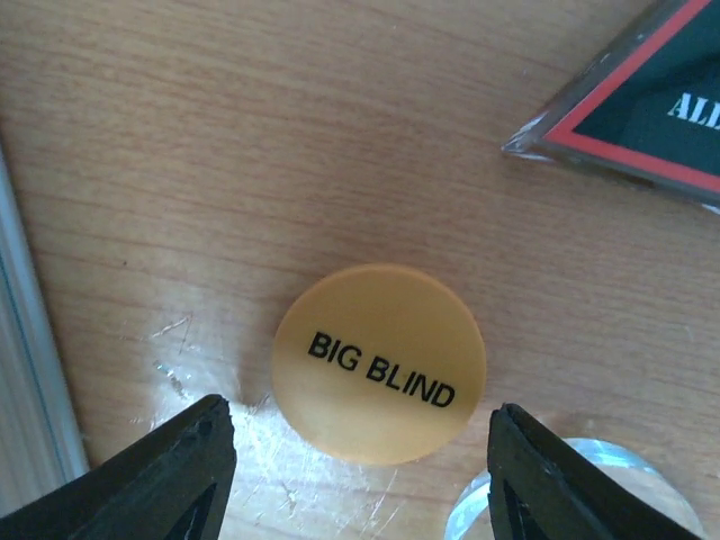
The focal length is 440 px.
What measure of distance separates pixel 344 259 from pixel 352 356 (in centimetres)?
2.2

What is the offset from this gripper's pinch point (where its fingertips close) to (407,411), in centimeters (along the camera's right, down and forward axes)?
(1.0, 0.1, 0.7)

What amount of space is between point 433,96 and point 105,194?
0.237 ft

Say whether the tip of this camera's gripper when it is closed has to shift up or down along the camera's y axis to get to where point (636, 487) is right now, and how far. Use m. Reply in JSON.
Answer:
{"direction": "down", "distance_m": 0.022}

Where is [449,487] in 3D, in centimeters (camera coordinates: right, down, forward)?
(2.3, 5.5, 11.0)

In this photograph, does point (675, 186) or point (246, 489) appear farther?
point (246, 489)

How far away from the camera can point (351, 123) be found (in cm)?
9.0

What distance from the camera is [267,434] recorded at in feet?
0.349

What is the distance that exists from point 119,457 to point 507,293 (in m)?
0.080

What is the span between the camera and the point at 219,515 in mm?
86

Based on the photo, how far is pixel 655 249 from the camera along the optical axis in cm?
9.6

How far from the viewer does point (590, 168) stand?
9.3cm

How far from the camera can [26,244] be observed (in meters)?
0.094

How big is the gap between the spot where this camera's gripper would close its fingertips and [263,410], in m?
0.026

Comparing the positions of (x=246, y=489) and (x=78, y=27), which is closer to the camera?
(x=78, y=27)

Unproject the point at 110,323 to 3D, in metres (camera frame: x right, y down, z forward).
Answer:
(-0.057, 0.013, 0.100)

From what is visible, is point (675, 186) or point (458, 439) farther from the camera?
point (458, 439)

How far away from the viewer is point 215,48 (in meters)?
0.087

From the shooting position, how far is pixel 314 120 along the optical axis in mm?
90

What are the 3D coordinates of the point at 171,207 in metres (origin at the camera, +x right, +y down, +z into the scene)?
(-0.040, -0.013, 0.094)

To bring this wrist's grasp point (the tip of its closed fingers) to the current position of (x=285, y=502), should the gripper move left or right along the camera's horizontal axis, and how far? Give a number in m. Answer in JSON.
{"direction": "left", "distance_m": 0.020}

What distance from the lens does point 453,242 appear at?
0.096 meters

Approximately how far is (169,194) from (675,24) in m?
0.102
